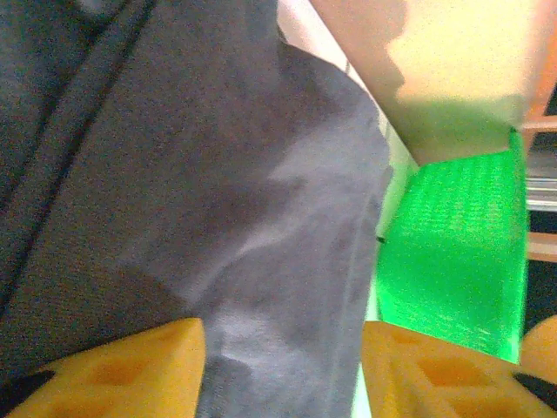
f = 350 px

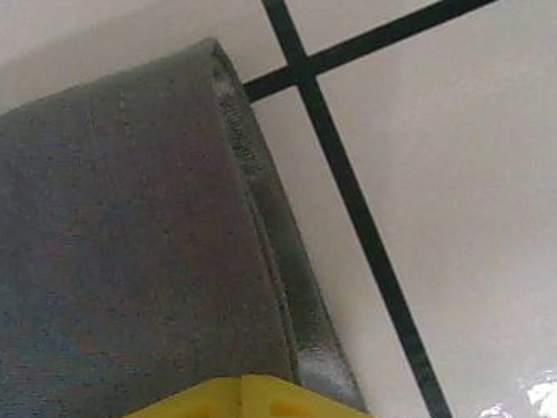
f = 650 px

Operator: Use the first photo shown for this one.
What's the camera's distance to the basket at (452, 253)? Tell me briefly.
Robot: Its depth is about 24.7 centimetres.
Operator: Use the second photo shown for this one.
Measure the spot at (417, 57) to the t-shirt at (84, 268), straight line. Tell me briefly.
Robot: It comes to 7.3 centimetres.
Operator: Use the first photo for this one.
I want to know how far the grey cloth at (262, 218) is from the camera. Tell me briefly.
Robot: Estimated at 13.3 centimetres.
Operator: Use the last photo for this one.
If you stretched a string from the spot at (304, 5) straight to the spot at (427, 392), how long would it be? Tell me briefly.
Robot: Straight line: 7.8 centimetres.
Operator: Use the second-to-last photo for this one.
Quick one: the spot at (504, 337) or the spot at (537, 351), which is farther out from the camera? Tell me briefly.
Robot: I'd go with the spot at (537, 351).
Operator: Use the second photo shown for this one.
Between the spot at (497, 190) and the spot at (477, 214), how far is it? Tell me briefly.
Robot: approx 0.6 centimetres
